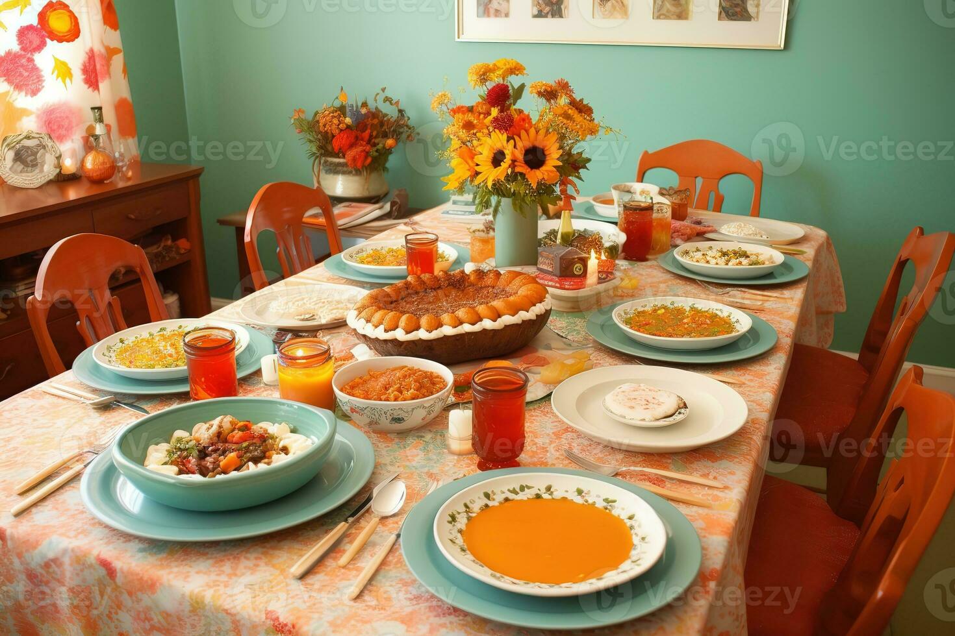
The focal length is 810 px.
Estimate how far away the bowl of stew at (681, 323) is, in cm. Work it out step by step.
Edges: (612, 318), (752, 325)
Real size across the view ≈ 28.4 cm
Apparent size = √((752 - 612)² + (325 - 318)²) = 140 px
Depth = focal length · real size / apparent size = 810 · 28.4 / 140 = 164.3 cm
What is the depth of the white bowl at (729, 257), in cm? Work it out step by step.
Edges: (673, 254), (783, 261)
Real size across the view ≈ 27.6 cm
Apparent size = √((783 - 673)² + (261 - 254)²) = 110 px
Depth = focal length · real size / apparent size = 810 · 27.6 / 110 = 203.2 cm
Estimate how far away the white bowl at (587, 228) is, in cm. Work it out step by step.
Edges: (538, 232), (625, 234)
Real size across the view ≈ 24.5 cm
Apparent size = √((625 - 538)² + (234 - 232)²) = 87 px
Depth = focal length · real size / apparent size = 810 · 24.5 / 87 = 228.1 cm
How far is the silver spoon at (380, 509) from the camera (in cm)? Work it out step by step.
Edges: (406, 489), (337, 562)
Real size across the view ≈ 12.8 cm
Apparent size = √((406 - 337)² + (562 - 489)²) = 100 px
Depth = focal length · real size / apparent size = 810 · 12.8 / 100 = 103.7 cm
